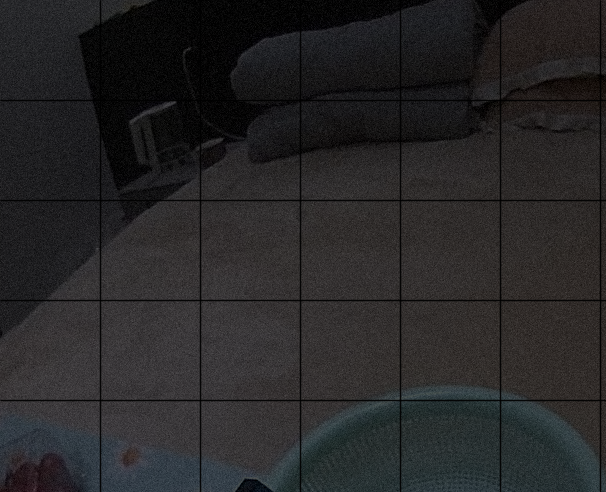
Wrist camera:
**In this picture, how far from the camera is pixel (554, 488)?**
292 mm

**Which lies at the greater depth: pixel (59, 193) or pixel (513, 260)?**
pixel (59, 193)

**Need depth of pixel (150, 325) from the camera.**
761 mm

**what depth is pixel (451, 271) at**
663 mm

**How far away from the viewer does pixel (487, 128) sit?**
1294 mm

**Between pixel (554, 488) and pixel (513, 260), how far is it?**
395 mm

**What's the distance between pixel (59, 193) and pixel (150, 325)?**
1684 mm

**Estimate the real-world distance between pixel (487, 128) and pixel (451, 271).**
754 mm

